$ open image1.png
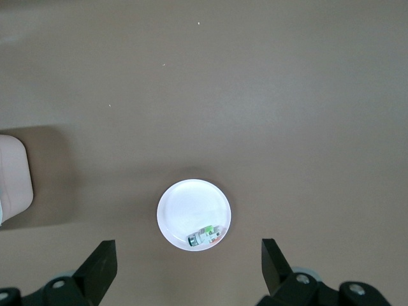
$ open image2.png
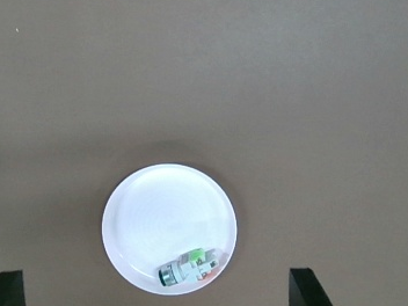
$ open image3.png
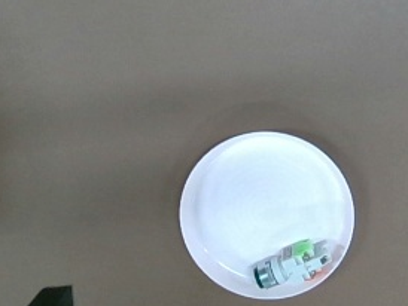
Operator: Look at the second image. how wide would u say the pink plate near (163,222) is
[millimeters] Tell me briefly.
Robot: I'd estimate 183 mm.
